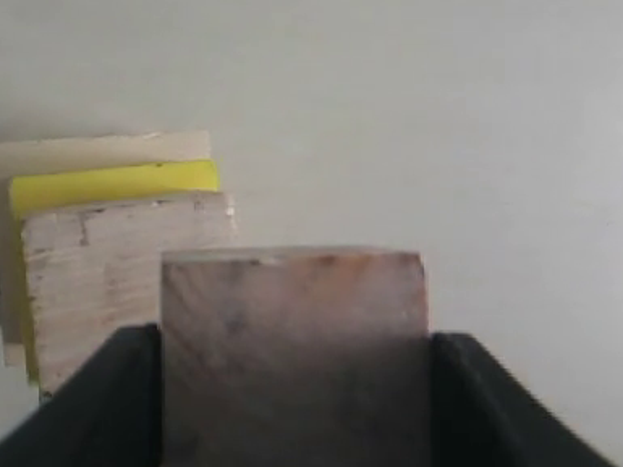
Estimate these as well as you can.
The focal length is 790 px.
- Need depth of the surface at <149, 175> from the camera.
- 0.235 metres.
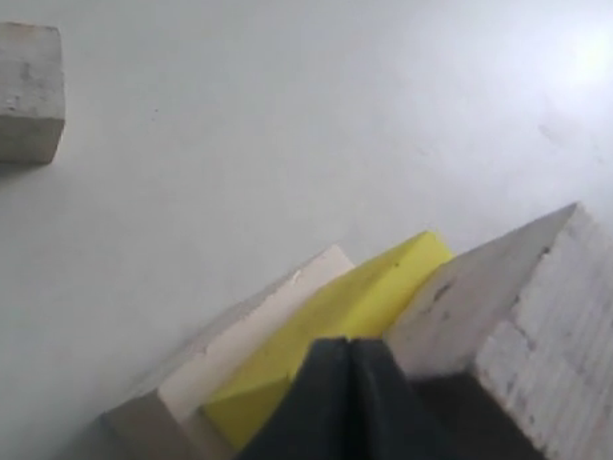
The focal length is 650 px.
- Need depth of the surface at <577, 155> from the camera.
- 0.435 metres.
